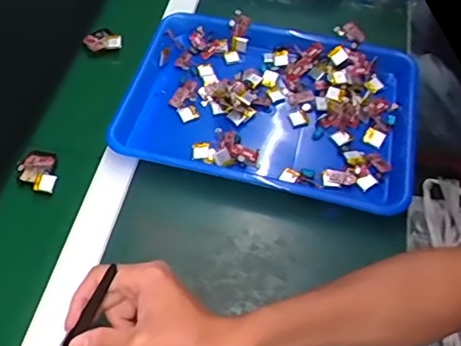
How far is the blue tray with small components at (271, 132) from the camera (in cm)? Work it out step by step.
Edges: (126, 93), (414, 160)
Real size: about 35.2 cm
Size in pixels = sqrt((414 - 126)^2 + (160 - 93)^2) = 296 px
Focal length: about 550 px
Distance = focal length * real size / size in pixels = 550 * 35.2 / 296 = 65.4 cm
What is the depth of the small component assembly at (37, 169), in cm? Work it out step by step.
Edges: (37, 150), (37, 192)
Real size: about 4.7 cm
Size in pixels = 192 - 150 = 42 px
Distance = focal length * real size / size in pixels = 550 * 4.7 / 42 = 61.5 cm
